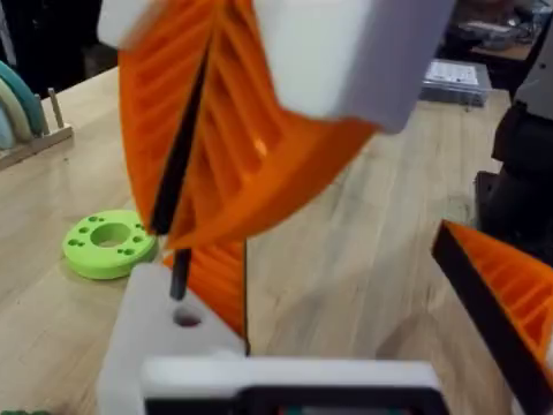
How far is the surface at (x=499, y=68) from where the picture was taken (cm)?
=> 124 centimeters.
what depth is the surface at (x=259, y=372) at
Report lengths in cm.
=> 8 centimeters.
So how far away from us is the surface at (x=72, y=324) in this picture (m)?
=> 0.34 meters.
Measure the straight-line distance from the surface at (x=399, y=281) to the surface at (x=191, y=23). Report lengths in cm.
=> 35 centimeters.
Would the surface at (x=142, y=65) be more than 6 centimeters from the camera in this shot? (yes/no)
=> Yes.
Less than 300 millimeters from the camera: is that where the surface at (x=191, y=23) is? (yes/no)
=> Yes.
